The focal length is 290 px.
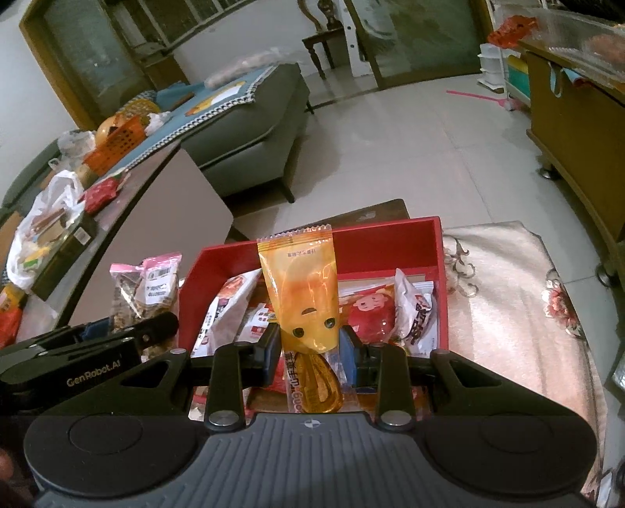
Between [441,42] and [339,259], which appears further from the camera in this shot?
[441,42]

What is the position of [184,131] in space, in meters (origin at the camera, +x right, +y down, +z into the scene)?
(-0.367, -0.387, 0.731)

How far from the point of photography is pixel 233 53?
2360 millimetres

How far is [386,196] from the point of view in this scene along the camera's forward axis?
0.83 metres

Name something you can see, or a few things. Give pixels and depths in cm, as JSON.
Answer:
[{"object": "red rectangular open box", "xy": [391, 242], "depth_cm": 27.6}, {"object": "cream floral-patterned cloth", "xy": [508, 293], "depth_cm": 23.5}]

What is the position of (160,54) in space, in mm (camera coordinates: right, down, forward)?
(-1622, -2272, 2222)

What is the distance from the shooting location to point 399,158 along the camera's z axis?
0.93 m

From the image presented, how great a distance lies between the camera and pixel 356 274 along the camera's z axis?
1.055 ft

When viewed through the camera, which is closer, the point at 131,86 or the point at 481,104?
the point at 481,104

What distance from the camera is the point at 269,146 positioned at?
0.81 m

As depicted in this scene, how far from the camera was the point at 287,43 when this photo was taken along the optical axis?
2232 mm

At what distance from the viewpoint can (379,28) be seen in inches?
48.22

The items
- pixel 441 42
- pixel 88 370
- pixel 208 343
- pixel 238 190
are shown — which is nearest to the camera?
pixel 88 370

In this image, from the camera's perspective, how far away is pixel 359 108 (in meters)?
1.36

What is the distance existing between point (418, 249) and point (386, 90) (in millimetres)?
1549

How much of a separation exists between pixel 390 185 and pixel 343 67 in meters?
2.01

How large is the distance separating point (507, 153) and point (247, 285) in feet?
2.94

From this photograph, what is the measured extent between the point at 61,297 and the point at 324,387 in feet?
1.63
